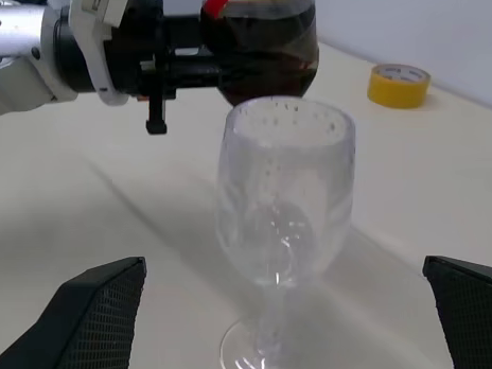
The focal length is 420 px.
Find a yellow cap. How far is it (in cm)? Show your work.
Position in the image: (398, 86)
Edges: (370, 82), (427, 91)
Size in pixels = √((427 − 370)² + (91 − 82)²) = 58 px
Actual size ≈ 8.5 cm
Depth = focal length × actual size ÷ size in pixels = 420 × 8.5 ÷ 58 = 61.6 cm
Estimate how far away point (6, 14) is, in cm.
26.3
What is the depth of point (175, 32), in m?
0.27
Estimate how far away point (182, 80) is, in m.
0.27
